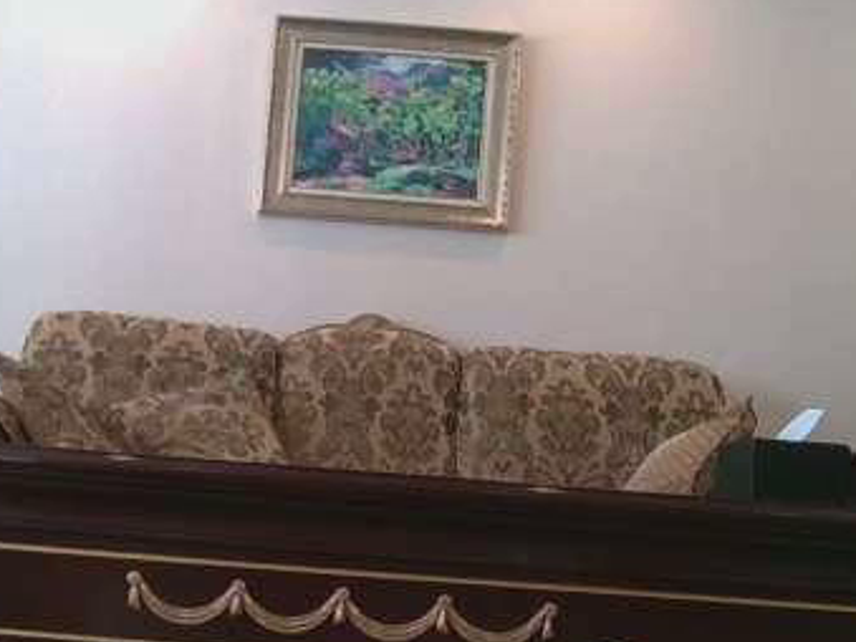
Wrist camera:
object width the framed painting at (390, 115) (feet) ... 2.6
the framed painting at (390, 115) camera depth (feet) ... 10.6
